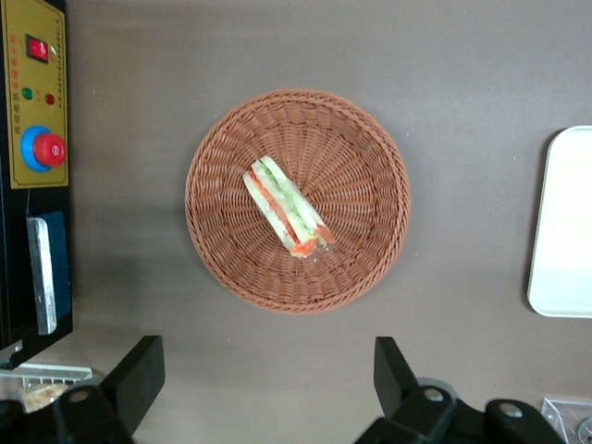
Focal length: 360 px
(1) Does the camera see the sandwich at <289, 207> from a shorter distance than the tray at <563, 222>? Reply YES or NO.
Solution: YES
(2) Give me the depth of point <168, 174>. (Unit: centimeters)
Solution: 52.6 cm
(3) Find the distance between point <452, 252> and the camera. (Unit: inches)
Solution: 20.3 in
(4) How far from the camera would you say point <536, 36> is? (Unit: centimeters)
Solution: 45.3 cm
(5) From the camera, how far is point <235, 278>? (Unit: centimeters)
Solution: 50.2 cm
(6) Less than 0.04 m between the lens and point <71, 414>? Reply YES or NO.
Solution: NO
